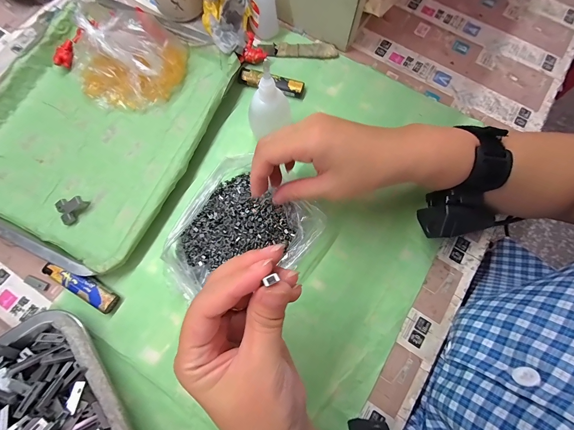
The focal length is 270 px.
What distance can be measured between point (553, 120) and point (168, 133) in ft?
4.470

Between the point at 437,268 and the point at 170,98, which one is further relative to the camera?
the point at 170,98

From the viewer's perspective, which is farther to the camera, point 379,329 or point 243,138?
point 243,138

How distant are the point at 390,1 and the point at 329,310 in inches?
15.79

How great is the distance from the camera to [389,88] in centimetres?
32.9

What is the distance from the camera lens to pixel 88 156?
11.95 inches

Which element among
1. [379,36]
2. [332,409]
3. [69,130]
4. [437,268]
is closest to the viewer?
[332,409]

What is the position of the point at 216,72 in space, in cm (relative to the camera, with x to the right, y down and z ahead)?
(-8.7, -17.8, 33.2)

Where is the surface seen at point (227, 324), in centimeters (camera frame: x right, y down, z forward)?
(-3.7, 6.8, 16.6)

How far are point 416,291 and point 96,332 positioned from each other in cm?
31.2

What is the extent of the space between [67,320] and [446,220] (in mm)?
347

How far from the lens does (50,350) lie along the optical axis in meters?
0.235

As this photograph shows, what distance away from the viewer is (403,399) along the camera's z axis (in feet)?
0.802

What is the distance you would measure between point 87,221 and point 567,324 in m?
0.424

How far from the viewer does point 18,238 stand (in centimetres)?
25.9

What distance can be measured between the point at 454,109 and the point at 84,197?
0.434 m

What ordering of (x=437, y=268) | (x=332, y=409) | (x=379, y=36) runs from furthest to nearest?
1. (x=379, y=36)
2. (x=437, y=268)
3. (x=332, y=409)

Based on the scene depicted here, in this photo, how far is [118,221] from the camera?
0.283 meters

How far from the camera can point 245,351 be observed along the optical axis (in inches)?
5.61

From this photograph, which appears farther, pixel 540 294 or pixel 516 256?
pixel 516 256

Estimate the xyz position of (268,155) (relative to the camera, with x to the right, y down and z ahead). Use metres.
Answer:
(-0.014, -0.045, 0.202)

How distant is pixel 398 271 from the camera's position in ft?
0.890

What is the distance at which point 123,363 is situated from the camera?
0.810 feet
